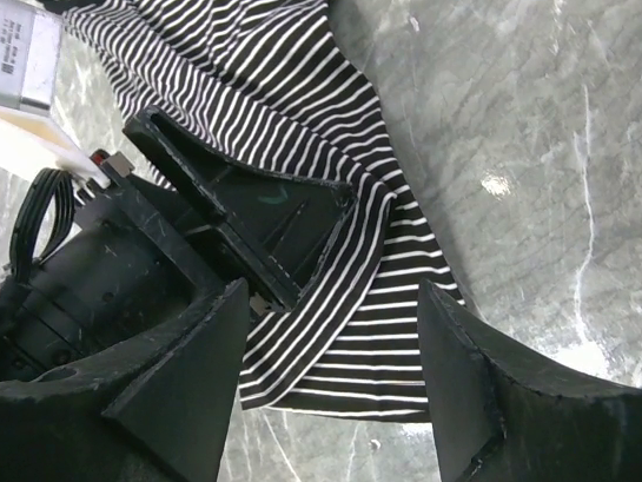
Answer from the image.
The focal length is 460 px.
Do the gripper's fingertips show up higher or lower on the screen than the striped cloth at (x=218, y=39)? lower
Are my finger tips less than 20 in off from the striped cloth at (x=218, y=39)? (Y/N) Y
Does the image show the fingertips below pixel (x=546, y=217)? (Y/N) Y
